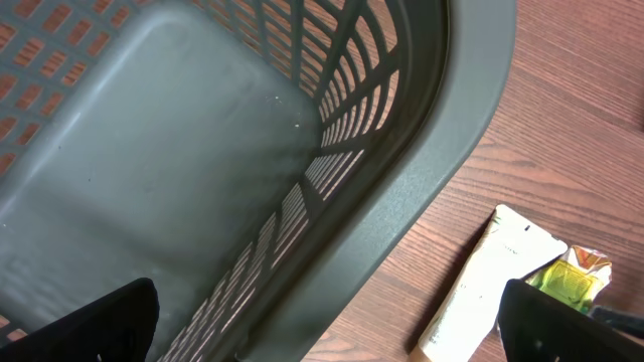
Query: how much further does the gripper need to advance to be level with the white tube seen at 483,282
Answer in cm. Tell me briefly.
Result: Approximately 20.6 centimeters.
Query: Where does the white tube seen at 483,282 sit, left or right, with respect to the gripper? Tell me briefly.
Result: I'm going with right.
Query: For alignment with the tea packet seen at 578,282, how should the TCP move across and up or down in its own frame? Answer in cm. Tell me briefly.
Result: Shift 28.1 centimeters right and 18.4 centimeters down.
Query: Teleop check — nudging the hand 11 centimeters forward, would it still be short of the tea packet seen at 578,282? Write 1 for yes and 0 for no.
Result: 1
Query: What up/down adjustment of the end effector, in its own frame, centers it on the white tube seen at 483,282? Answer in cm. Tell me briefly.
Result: Shift 18.7 centimeters down.
